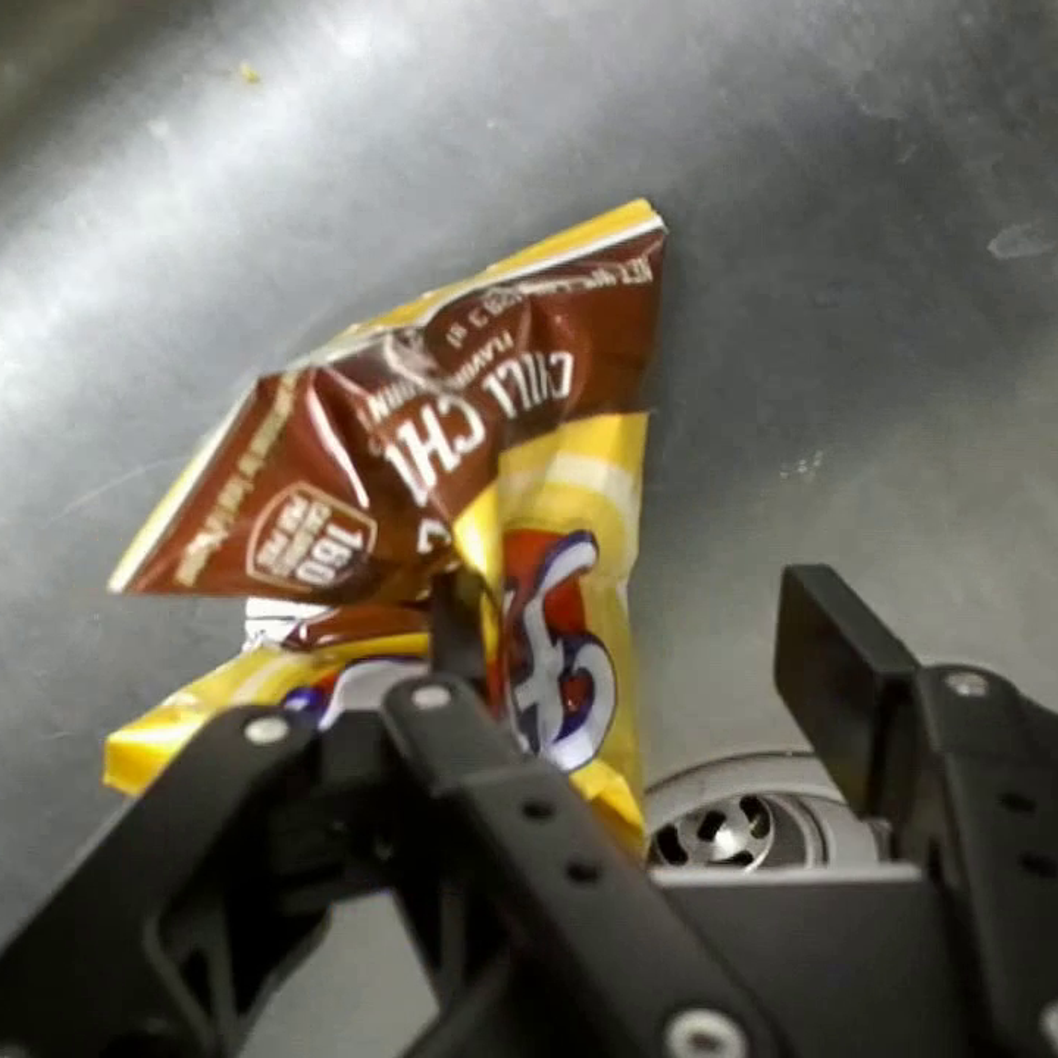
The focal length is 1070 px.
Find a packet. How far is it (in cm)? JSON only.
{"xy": [431, 453], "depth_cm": 17.0}
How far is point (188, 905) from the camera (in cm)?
9.3
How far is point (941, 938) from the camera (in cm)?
8.7
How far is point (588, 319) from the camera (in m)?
0.192
